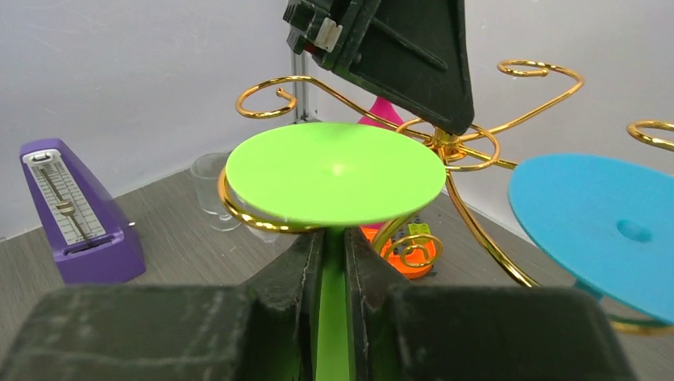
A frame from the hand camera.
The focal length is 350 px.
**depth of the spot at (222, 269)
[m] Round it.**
0.51 m

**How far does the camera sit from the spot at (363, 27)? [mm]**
129 mm

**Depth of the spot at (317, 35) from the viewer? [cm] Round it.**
11 cm

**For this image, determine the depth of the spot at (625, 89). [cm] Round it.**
42 cm

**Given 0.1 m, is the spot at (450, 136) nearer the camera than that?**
no

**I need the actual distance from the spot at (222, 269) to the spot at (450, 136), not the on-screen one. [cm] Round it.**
42 cm

